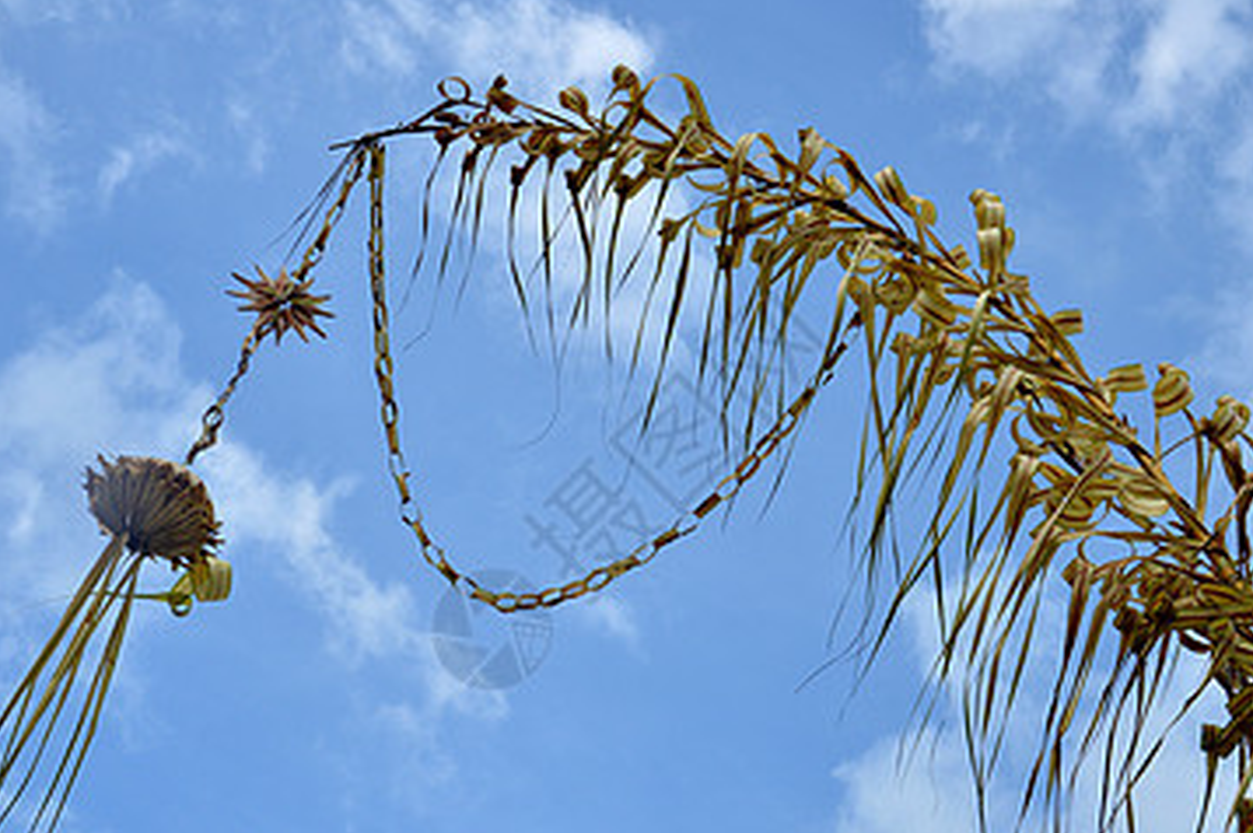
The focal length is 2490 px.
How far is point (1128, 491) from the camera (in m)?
3.63
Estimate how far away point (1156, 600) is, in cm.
357.9
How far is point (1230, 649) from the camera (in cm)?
353.7
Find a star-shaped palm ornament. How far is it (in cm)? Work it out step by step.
Pixel: (281, 306)
Edge pixels: (229, 292), (334, 316)
Span in pixels = sqrt((334 - 229)^2 + (316 - 292)^2) = 108 px
Real span ≈ 20.0 cm
Distance = focal length * real span / span in pixels = 2490 * 20.0 / 108 = 461.1 cm
